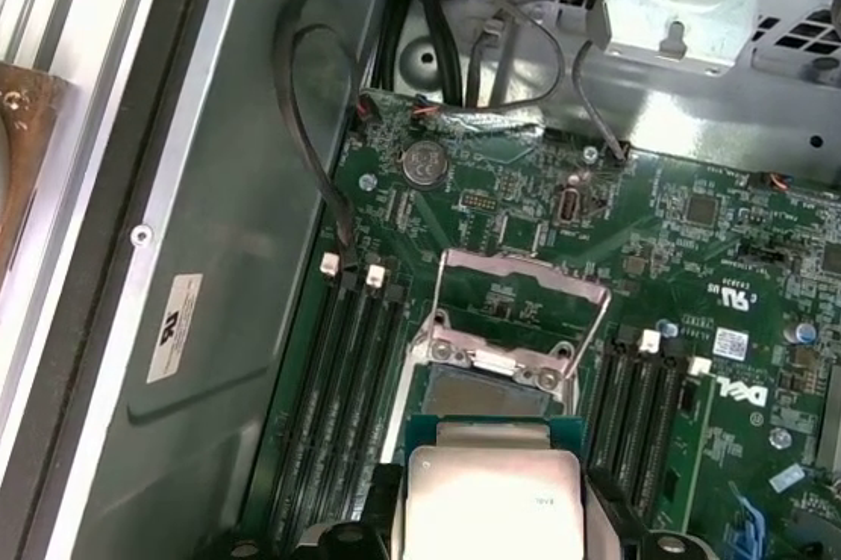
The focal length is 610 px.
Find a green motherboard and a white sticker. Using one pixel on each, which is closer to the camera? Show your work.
Green motherboard: at (770, 283), depth ≈ 25.4 cm
White sticker: at (185, 291), depth ≈ 16.9 cm
Depths: 16.9 < 25.4
Closer: white sticker
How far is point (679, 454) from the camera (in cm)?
23.2
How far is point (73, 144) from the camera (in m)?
0.321
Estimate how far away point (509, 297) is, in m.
0.264
